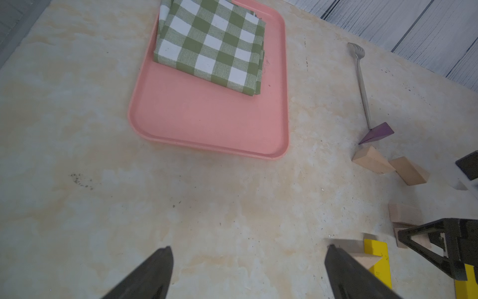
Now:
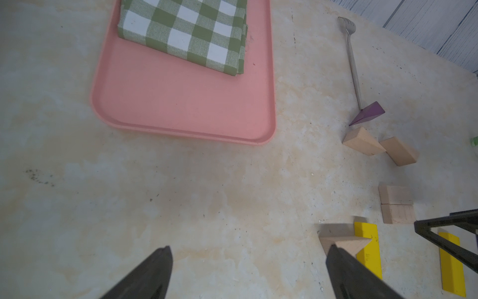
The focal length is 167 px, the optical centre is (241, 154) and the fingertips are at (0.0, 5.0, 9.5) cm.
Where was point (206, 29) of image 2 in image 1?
[228, 55]
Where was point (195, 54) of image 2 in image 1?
[218, 77]
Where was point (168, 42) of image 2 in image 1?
[195, 66]
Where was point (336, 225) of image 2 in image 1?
[346, 241]
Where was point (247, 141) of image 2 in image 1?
[261, 156]
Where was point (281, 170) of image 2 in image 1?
[292, 184]
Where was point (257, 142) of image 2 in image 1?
[271, 157]
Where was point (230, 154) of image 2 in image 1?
[246, 167]
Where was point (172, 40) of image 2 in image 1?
[198, 65]
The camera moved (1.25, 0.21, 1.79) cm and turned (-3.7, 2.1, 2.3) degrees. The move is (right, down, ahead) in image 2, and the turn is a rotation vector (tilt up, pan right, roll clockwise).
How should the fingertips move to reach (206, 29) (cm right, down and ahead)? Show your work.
Match in image 1: (228, 55)
Lens distortion: small
Without the rotation = (228, 55) rotated by (3.7, -2.1, -2.3) degrees = (217, 40)
Parallax in x = 217 - 206 = 11 px
Pixels from centre = 217 - 241 = -24 px
Depth = (focal length * move right - pixels from centre * move ahead) / parallax = (167 * 1.25 - (-24) * 1.79) / 11 = (208.75 - (-42.96)) / 11 = 251.71 / 11 = 22.9 cm
Right of the camera ≈ -4.9 cm
Down from the camera ≈ -16.0 cm
Offset = (right, down, depth) - fingertips = (-4.9, -16.0, 22.9) - (0.0, 5.0, 9.5) = (-4.9, -21.0, 13.4) cm
Between the fingers? no
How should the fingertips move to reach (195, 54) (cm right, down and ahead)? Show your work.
Match in image 1: (218, 77)
Lens distortion: small
Without the rotation = (218, 77) rotated by (3.7, -2.1, -2.3) degrees = (207, 64)
Parallax in x = 207 - 195 = 12 px
Pixels from centre = 207 - 241 = -34 px
Depth = (focal length * move right - pixels from centre * move ahead) / parallax = (167 * 1.25 - (-34) * 1.79) / 12 = (208.75 - (-60.86)) / 12 = 269.61 / 12 = 22.5 cm
Right of the camera ≈ -6.2 cm
Down from the camera ≈ -12.5 cm
Offset = (right, down, depth) - fingertips = (-6.2, -12.5, 22.5) - (0.0, 5.0, 9.5) = (-6.2, -17.5, 13.0) cm
Between the fingers? no
